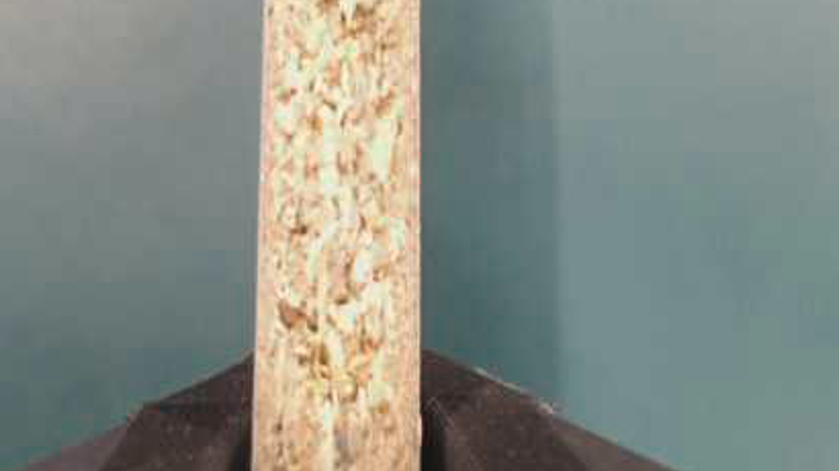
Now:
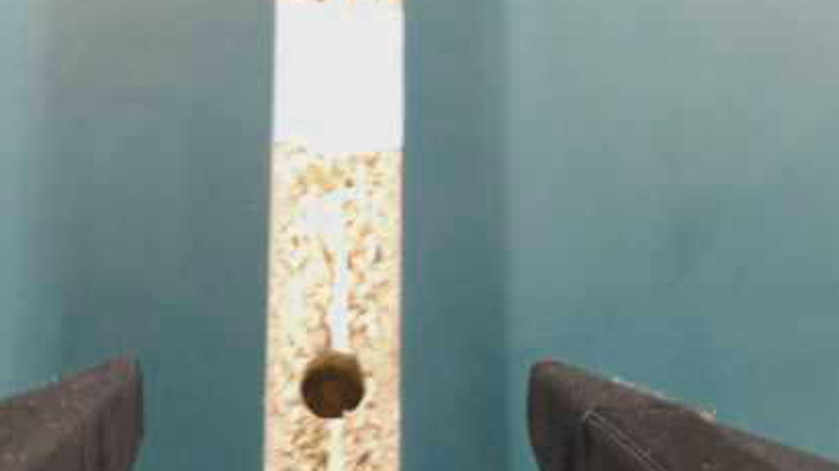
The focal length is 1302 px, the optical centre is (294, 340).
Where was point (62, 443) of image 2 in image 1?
on the gripper
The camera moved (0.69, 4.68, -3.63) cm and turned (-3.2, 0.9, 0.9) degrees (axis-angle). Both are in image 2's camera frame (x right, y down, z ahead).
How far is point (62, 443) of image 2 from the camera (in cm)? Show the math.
Match in image 1: it moves with the camera, so can't triangulate
Depth ≈ 12.3 cm
